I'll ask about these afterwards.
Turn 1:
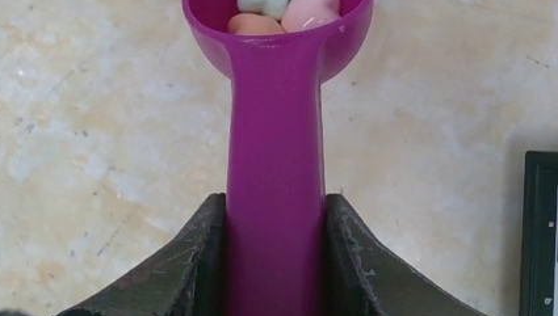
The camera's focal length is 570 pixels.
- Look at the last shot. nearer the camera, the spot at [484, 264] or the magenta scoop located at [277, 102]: magenta scoop located at [277, 102]
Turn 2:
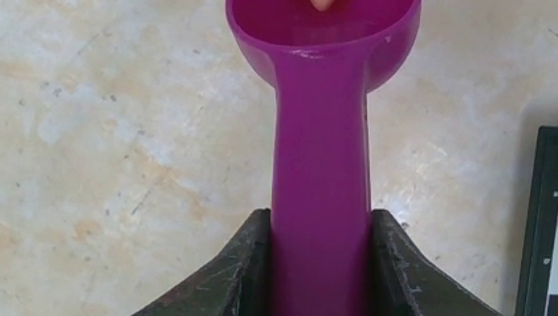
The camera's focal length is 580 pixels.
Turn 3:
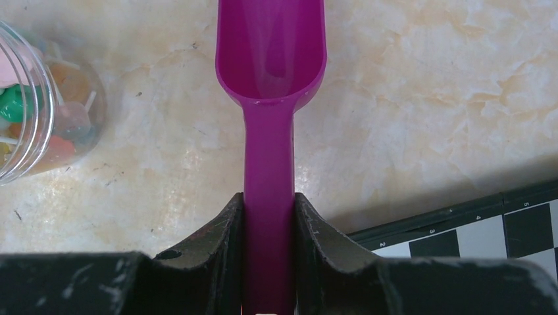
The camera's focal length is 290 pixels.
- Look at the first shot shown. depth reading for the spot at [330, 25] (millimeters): 149
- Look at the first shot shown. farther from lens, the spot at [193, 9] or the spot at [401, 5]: spot at [401, 5]
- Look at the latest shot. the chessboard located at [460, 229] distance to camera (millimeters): 195
